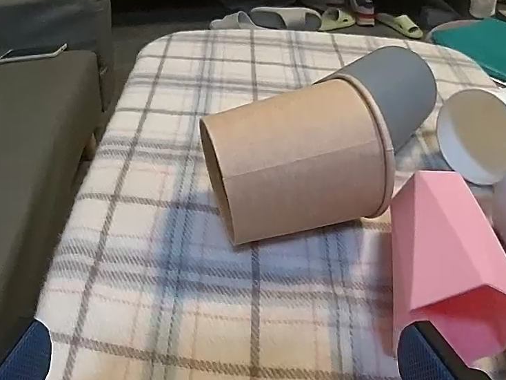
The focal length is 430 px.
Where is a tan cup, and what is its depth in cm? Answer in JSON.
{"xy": [298, 161], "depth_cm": 20.3}
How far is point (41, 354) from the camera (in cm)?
9.9
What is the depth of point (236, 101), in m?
0.356
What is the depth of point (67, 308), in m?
0.218
